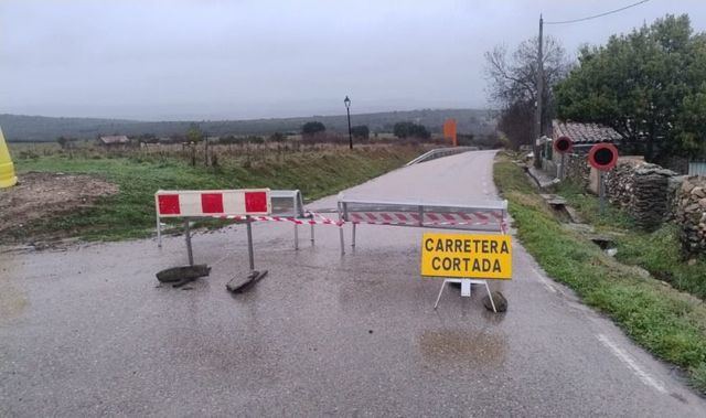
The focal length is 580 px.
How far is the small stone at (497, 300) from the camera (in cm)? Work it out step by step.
Edges: (482, 302), (507, 302)
True span ≈ 30.8 cm
Span in pixels = 507 − 482 = 25 px
Depth = focal length × true span ÷ span in pixels = 580 × 30.8 ÷ 25 = 714.6 cm
